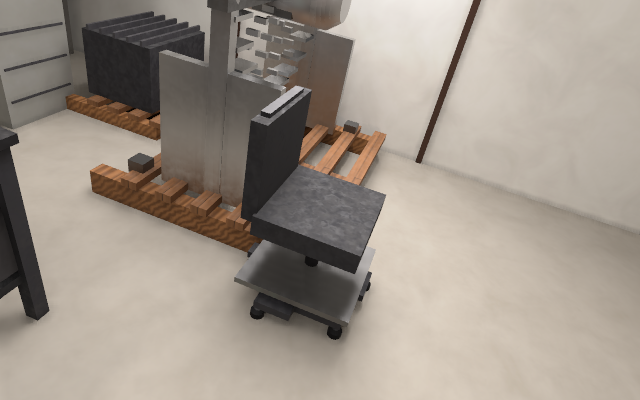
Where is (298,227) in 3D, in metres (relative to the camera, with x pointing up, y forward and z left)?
(-0.114, 1.783, 0.089)

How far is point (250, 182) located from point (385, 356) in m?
1.016

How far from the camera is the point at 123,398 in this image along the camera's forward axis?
160.4 cm

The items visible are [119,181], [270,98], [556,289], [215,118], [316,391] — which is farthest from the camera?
[556,289]

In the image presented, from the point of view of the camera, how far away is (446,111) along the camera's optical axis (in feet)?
11.196

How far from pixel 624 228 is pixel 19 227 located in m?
3.963

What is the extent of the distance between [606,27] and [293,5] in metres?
2.084

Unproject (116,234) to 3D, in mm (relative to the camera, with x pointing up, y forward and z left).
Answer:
(-185, 2299, 1090)

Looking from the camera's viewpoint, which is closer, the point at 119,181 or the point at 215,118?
the point at 215,118

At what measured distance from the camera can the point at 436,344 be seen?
82.52 inches

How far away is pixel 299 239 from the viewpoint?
1767 millimetres

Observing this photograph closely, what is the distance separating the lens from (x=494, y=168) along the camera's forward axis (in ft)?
11.515

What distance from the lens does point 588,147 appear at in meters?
3.202

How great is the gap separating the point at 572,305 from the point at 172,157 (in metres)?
2.475

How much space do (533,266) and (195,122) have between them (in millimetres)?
2259

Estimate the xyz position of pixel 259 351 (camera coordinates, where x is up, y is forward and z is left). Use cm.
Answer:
(-66.3, 187.8, 26.5)

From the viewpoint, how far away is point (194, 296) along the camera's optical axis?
2.057m

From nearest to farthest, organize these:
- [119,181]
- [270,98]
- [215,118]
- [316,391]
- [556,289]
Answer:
[316,391] < [270,98] < [215,118] < [119,181] < [556,289]

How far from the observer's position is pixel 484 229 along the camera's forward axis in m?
3.024

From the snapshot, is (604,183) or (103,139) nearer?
(103,139)

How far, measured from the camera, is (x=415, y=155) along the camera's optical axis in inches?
144.79

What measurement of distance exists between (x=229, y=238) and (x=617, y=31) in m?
2.809

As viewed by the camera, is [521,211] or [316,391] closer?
[316,391]
